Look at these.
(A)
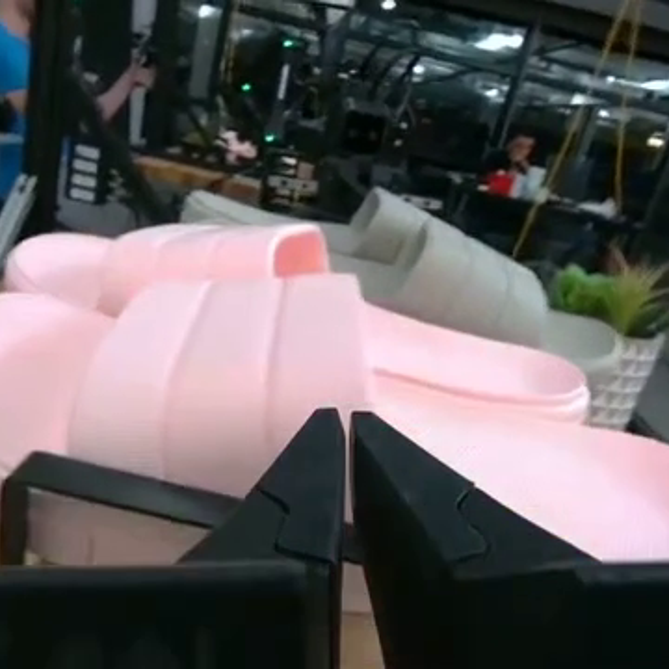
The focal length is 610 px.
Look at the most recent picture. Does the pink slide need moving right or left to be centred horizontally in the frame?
left
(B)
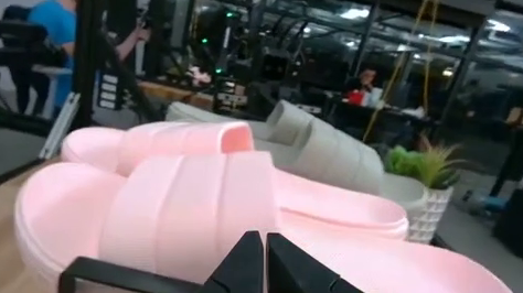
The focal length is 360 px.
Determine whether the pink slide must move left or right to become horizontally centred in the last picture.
left
